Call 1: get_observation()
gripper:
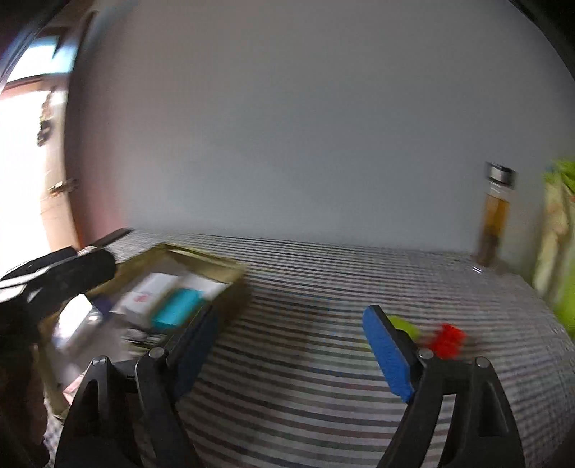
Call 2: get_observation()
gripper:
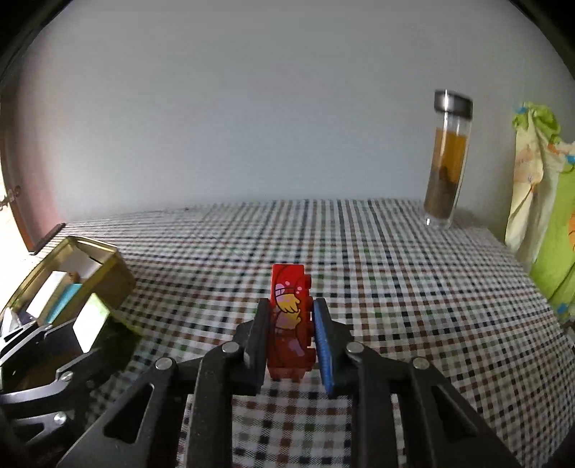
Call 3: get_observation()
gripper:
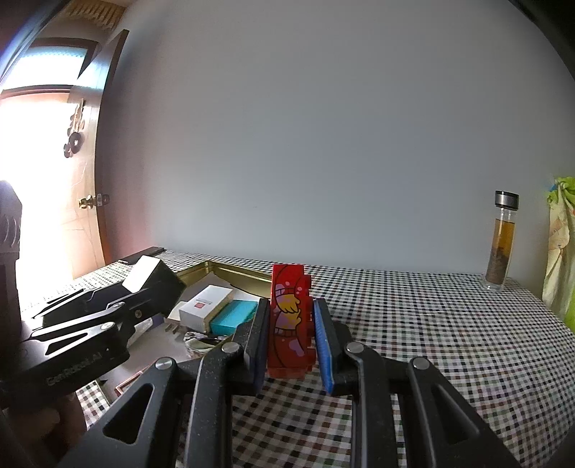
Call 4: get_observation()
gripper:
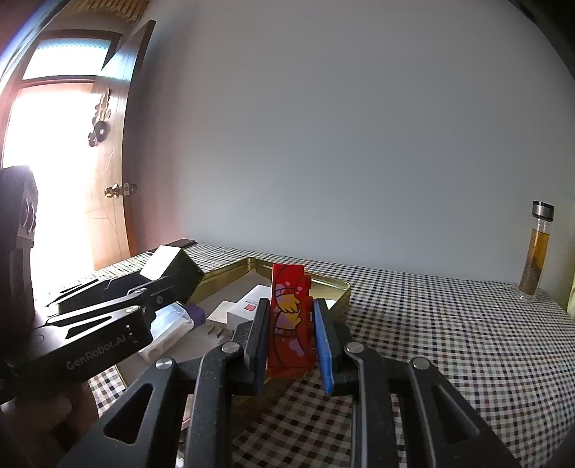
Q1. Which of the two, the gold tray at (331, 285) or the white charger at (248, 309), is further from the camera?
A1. gold tray

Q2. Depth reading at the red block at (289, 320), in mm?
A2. 112

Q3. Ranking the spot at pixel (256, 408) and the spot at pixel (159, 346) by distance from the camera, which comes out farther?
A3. spot at pixel (159, 346)

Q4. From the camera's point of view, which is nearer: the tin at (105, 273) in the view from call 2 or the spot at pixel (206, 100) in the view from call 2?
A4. tin at (105, 273) in the view from call 2

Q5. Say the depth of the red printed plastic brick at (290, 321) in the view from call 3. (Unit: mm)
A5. 112

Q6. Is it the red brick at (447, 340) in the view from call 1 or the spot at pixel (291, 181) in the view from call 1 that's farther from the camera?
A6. spot at pixel (291, 181) in the view from call 1

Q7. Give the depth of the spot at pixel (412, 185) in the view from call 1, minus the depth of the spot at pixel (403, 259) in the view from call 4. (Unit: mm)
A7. -81

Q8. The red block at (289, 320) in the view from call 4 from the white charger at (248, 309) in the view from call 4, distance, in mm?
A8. 141

